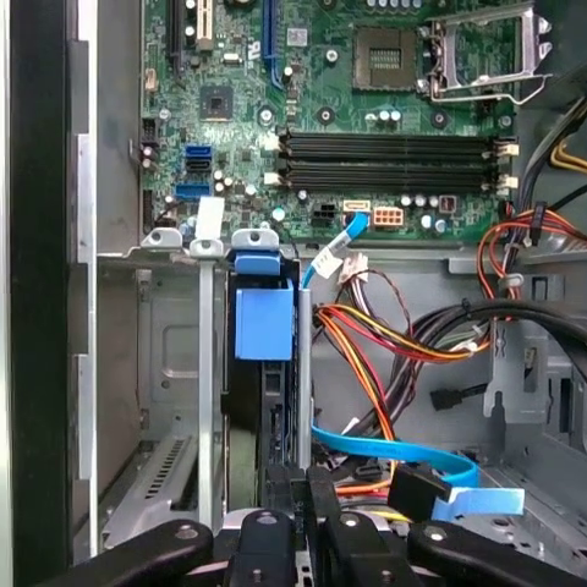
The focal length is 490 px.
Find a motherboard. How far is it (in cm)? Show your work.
Position in the image: (290, 109)
Endpoints: (142, 121), (513, 121)
Apparent span = 513 − 142 = 371 px
True span ≈ 24.4 cm
Depth = focal length × true span / apparent span = 490 × 24.4 / 371 = 32.2 cm
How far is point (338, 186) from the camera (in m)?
0.313
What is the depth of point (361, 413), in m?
0.338
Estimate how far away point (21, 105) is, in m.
0.160
